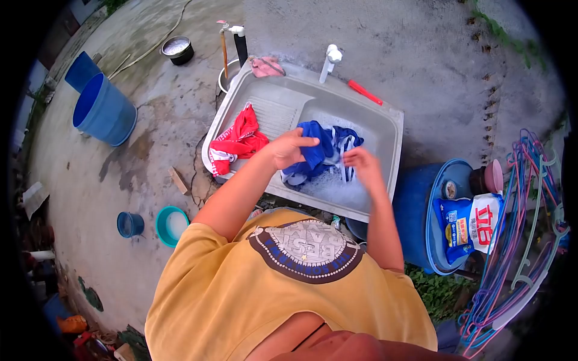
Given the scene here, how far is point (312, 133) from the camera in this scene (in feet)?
1.50

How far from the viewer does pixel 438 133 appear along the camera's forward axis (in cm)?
75.9

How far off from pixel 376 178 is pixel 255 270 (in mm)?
342

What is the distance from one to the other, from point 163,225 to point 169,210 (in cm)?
14.1

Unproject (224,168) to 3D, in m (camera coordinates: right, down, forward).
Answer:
(-0.226, -0.028, 0.599)

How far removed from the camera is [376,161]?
0.42 metres

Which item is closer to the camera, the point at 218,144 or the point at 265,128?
the point at 218,144

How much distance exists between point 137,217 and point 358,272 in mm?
1788

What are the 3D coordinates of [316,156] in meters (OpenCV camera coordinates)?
(0.060, -0.052, 0.456)

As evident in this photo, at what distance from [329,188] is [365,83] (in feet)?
1.65

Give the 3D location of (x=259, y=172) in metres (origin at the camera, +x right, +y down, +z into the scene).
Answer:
(-0.069, -0.009, 0.390)

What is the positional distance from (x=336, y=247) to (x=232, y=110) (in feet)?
2.11

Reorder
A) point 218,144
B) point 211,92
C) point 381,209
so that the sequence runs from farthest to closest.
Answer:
point 211,92, point 218,144, point 381,209

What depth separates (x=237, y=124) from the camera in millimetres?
678

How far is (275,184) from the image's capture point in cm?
67.0

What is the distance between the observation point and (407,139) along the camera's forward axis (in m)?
0.91

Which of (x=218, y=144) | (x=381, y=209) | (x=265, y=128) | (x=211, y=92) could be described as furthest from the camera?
(x=211, y=92)

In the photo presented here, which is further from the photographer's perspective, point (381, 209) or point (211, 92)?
point (211, 92)

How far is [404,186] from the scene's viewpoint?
768 millimetres

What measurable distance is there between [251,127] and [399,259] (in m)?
0.66

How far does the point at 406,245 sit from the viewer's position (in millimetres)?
737

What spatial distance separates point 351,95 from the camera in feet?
2.38

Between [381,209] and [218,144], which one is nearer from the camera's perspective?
[381,209]
